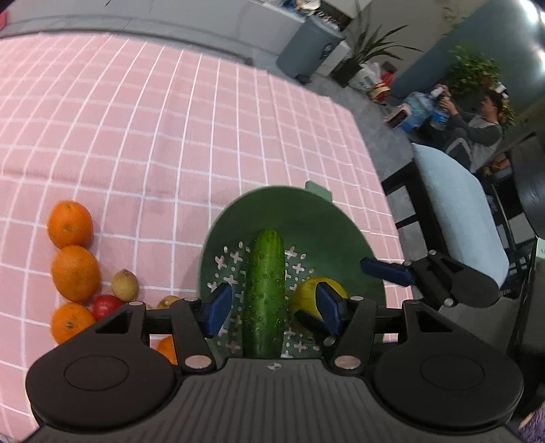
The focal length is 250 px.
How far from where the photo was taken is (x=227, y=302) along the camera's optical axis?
0.416 feet

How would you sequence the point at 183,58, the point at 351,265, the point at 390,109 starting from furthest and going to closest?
1. the point at 390,109
2. the point at 183,58
3. the point at 351,265

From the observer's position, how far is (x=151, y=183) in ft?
0.840

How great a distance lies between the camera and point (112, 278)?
0.654 ft

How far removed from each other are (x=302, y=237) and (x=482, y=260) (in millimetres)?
486

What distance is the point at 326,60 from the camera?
4.892ft

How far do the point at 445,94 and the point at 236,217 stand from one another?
8.091 ft

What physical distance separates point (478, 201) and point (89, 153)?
2.984 ft

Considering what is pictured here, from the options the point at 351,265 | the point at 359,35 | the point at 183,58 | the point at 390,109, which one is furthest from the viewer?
the point at 390,109

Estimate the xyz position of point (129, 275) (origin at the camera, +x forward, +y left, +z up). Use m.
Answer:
(0.193, 0.126, -0.042)

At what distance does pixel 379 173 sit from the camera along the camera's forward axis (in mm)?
1446

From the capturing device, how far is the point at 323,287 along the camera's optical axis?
138 mm

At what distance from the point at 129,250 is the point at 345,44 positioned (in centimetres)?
187.6

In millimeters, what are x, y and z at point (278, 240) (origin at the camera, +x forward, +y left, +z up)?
(263, -4, -14)

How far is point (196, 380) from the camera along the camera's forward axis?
5.0cm

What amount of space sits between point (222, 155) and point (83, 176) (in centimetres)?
18.0

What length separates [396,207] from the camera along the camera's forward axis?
135.8 centimetres

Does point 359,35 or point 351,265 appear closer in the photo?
point 351,265

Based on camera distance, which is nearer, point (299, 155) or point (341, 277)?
point (341, 277)

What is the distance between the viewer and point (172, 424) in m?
0.034

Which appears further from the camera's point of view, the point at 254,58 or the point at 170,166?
the point at 254,58

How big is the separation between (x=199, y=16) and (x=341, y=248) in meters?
1.591

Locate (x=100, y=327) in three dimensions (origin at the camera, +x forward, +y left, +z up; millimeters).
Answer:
(66, 59, -34)
